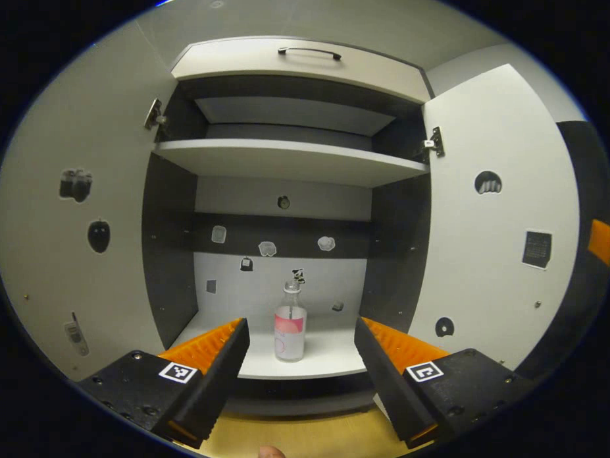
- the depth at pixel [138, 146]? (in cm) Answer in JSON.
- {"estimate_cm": 20.5}
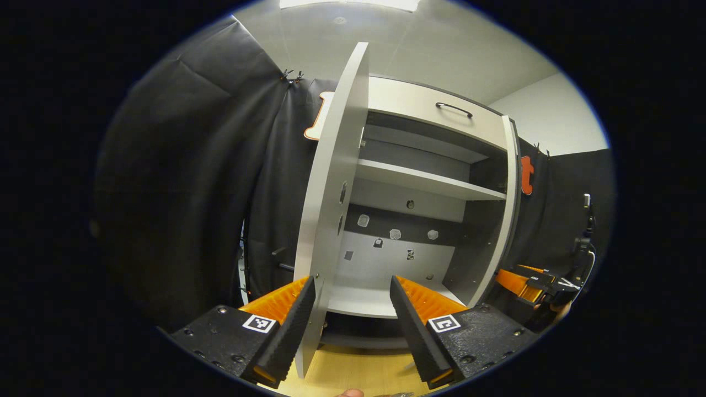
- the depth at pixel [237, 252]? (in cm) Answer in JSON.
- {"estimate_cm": 58.1}
